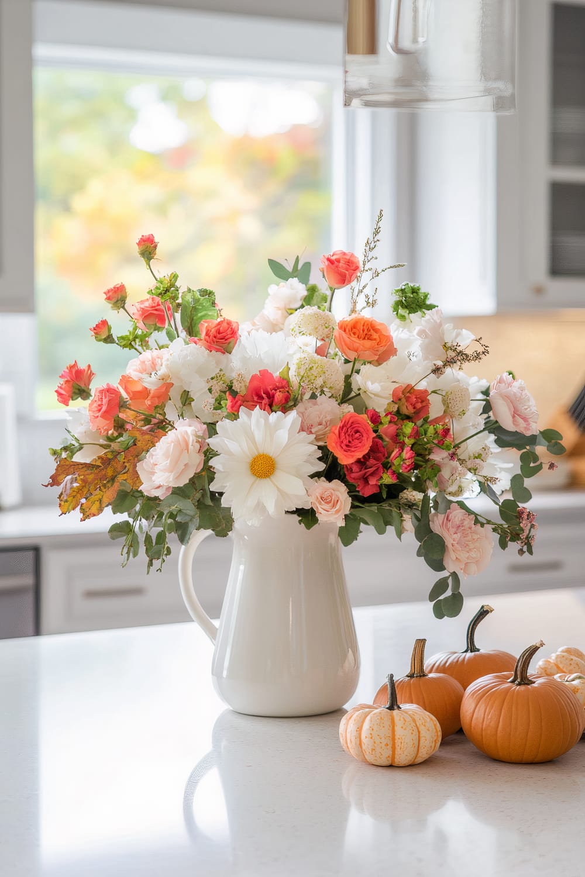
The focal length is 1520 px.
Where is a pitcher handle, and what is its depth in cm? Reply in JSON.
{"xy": [189, 584], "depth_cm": 165.7}
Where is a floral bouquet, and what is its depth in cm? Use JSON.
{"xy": [302, 420], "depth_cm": 150.7}
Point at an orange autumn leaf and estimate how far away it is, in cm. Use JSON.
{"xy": [101, 476], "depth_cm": 153.9}
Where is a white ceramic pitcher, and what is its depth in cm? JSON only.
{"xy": [281, 620], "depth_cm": 157.2}
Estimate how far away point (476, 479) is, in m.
1.57
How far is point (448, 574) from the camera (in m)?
1.55
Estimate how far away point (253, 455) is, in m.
1.47
